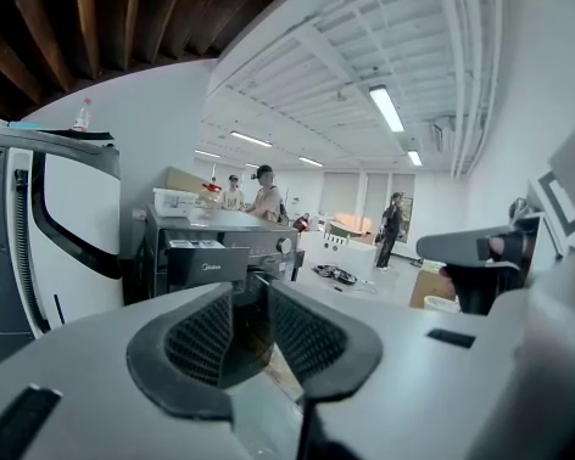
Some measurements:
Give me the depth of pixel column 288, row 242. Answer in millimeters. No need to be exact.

768 millimeters

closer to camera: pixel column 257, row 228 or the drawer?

the drawer

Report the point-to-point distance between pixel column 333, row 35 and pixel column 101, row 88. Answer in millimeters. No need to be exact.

2179 millimeters

